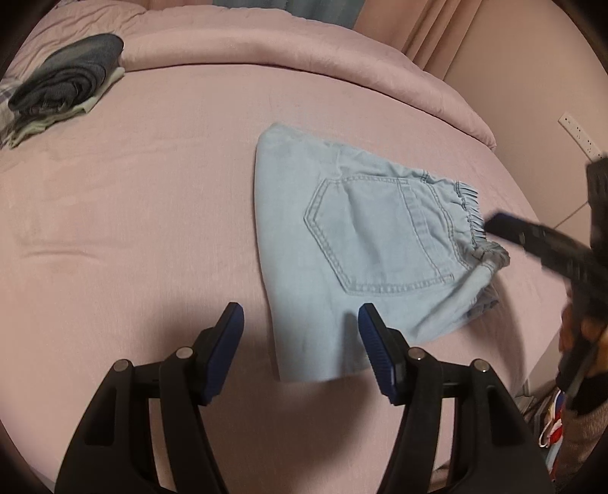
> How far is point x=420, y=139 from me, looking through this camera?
37.8 centimeters
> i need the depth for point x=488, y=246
18.3 centimeters
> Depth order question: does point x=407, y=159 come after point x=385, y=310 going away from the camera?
Yes
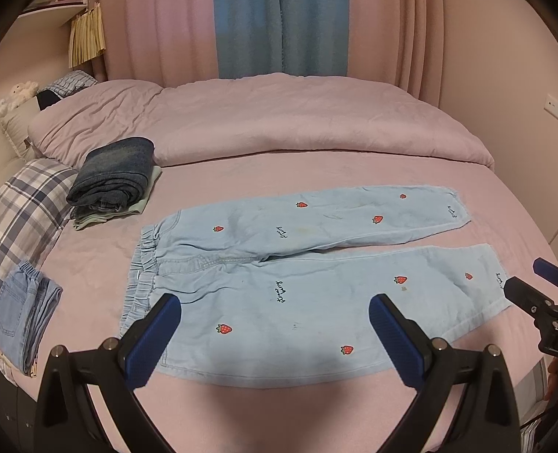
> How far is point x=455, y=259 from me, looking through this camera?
32.1 centimeters
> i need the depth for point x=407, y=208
42.4 centimeters
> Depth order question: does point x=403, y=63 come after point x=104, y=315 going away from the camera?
Yes
